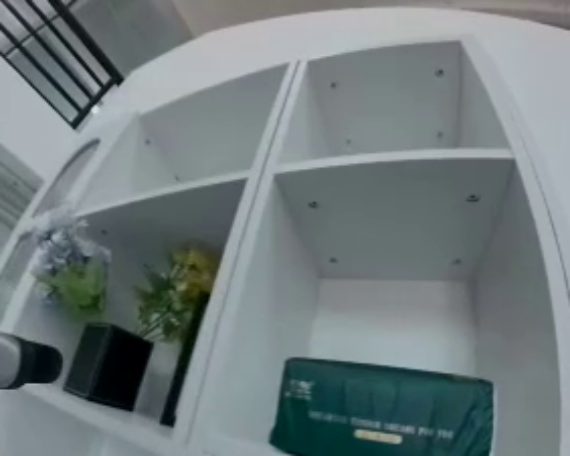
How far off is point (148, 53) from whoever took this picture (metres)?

I'd estimate 3.192 m.

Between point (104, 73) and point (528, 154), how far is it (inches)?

~126.9 in

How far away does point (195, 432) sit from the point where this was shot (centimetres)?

About 20.5 cm from the camera.

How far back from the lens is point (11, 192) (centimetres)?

217.0 cm, roughly.

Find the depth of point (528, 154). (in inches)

10.8 in.

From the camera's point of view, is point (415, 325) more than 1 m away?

No.

